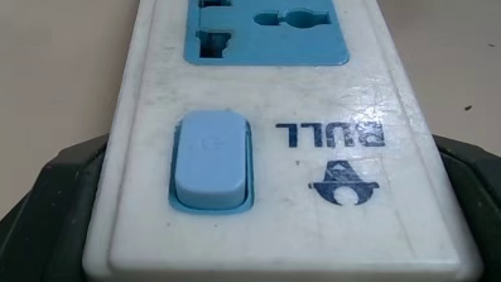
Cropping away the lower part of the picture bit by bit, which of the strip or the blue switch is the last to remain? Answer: the strip
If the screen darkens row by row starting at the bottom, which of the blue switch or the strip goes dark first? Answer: the blue switch
